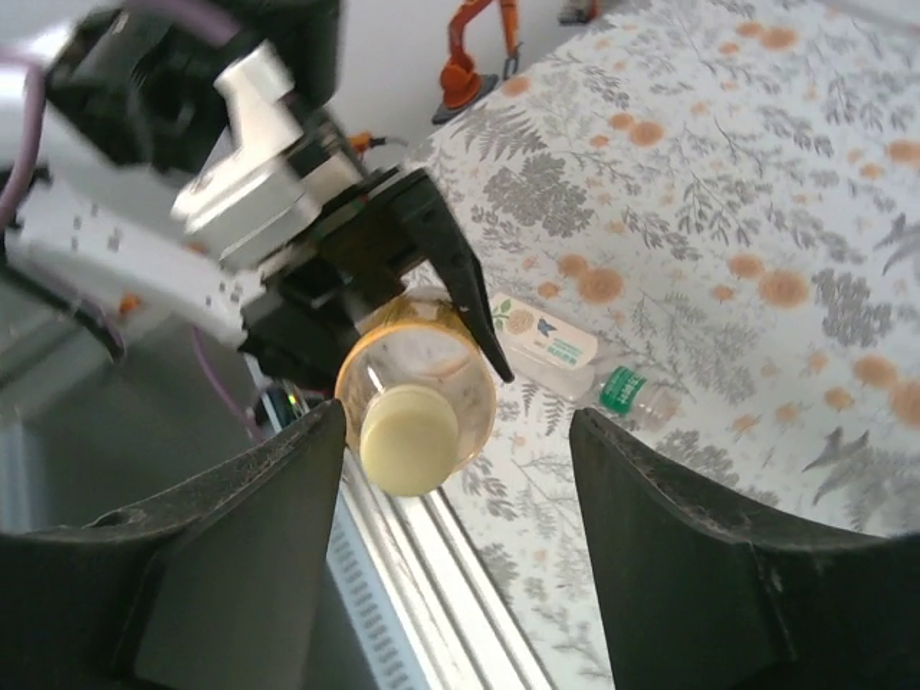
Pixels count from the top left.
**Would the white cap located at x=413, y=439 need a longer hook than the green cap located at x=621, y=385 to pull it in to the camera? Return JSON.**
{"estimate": "no"}

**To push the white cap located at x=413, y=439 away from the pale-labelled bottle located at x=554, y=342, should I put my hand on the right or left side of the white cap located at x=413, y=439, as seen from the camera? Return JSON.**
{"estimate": "right"}

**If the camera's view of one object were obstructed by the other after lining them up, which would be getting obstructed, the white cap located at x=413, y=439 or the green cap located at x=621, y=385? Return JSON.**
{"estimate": "the green cap"}

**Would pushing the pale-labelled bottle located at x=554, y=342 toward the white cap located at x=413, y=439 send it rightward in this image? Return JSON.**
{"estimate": "no"}

